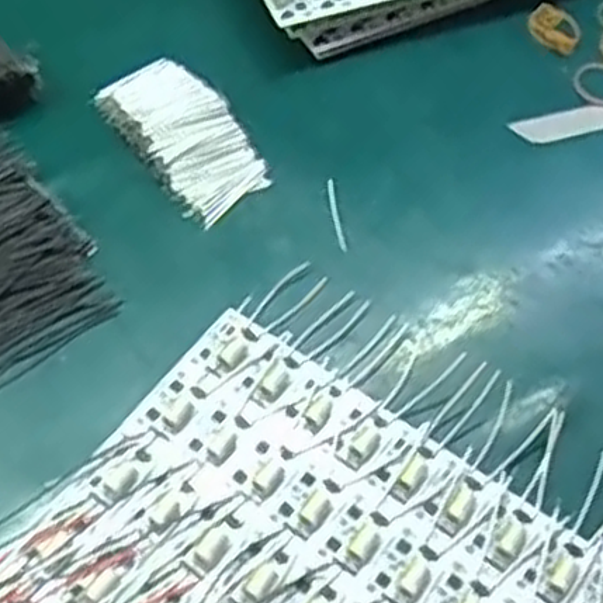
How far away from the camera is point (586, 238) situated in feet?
1.614

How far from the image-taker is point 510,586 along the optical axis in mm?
395

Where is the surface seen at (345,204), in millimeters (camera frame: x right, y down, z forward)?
(21, -47, 488)

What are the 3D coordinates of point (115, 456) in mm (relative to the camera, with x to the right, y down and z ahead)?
(-74, 61, 413)

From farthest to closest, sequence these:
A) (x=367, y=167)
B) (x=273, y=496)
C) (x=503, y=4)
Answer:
(x=503, y=4), (x=367, y=167), (x=273, y=496)

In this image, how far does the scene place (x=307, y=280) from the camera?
464 mm

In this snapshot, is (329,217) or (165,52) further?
(165,52)

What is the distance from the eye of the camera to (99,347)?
444mm

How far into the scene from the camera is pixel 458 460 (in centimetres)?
42.1

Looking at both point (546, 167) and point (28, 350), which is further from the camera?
point (546, 167)

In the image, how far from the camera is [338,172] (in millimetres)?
498

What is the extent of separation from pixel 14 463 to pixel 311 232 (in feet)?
0.543

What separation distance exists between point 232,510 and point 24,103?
232 millimetres

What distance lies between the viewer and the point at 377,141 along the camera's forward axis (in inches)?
19.94

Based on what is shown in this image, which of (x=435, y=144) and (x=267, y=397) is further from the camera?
(x=435, y=144)

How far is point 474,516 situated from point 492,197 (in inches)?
6.29

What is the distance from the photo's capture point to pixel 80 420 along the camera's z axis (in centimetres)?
42.9

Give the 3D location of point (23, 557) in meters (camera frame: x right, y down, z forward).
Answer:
(-0.103, 0.094, 0.388)

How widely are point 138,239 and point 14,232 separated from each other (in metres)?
0.055

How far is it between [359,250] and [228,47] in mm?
139

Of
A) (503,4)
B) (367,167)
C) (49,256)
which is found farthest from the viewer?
(503,4)

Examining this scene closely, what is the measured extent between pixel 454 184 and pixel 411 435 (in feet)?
0.447

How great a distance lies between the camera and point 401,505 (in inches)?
16.14
